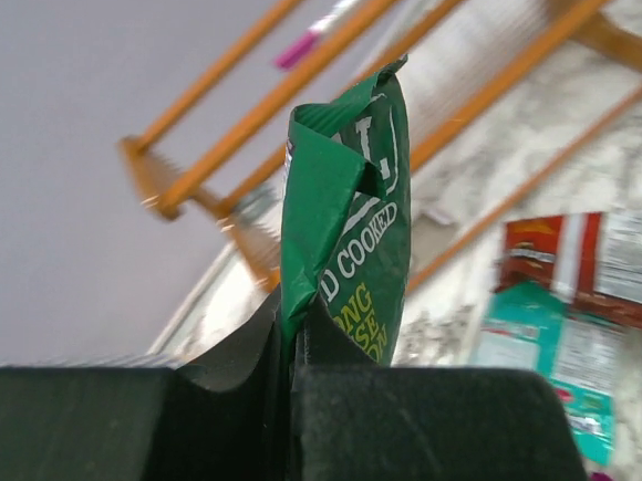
The camera is separated from the spot at (405, 51) by 47.3 cm.
Comparing the spot at (494, 173) and the spot at (257, 46), the more distant object is the spot at (494, 173).
The spot at (140, 174) sits 35.7 cm from the camera.
Of the spot at (168, 165) and the spot at (479, 311), the one sitting further away is the spot at (479, 311).
The range from the camera to the spot at (153, 280) is 63.6 cm.
The real-world distance between the spot at (405, 51) and the spot at (168, 165) is approximately 28.1 cm.
A straight line from the spot at (479, 311) to the spot at (257, 46) would be 36.6 cm long.
Taking depth into account, the spot at (494, 173) and the spot at (140, 174) are 41.5 cm apart.
